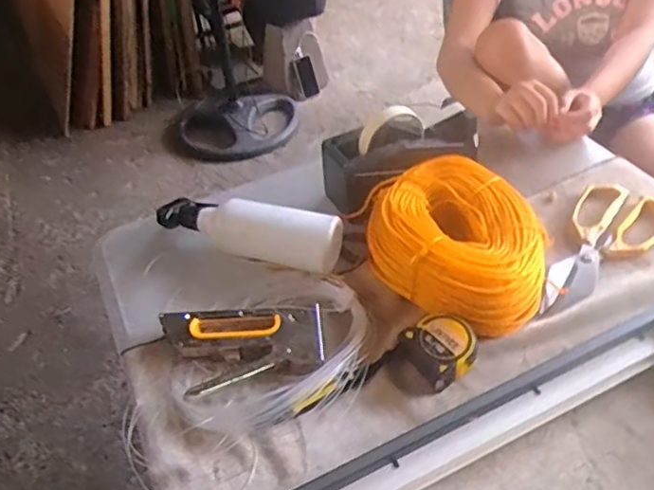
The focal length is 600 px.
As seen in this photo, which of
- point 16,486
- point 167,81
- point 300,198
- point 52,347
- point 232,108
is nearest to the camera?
point 300,198

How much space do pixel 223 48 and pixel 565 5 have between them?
171.8 centimetres

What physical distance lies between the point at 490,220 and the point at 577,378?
201mm

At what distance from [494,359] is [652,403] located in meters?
0.147

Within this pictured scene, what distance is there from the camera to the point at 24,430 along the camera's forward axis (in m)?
1.453

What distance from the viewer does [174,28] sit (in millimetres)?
2462

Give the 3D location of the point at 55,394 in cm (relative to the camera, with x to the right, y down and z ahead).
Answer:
(-70.3, 38.8, 151.2)

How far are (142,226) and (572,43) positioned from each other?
82.8cm

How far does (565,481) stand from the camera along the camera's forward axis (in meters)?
0.524

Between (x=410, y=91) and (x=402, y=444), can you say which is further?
(x=410, y=91)

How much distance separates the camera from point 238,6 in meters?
2.426

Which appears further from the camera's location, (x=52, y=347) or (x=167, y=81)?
(x=167, y=81)

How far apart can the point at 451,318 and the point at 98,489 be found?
1.069 metres

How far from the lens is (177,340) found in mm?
647

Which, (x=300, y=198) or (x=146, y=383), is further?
(x=300, y=198)

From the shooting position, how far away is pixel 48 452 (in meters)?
1.402

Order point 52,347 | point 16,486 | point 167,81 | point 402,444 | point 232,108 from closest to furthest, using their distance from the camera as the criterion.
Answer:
1. point 402,444
2. point 16,486
3. point 52,347
4. point 232,108
5. point 167,81

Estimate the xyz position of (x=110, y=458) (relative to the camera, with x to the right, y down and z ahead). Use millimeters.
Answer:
(-513, 505, 1381)

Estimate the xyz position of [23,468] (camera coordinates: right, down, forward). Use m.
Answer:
(-0.720, 0.530, 1.375)

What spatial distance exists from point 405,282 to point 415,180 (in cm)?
14.3

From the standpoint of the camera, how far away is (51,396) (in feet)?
4.955

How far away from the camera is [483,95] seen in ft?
3.263

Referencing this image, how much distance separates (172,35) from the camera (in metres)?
2.497
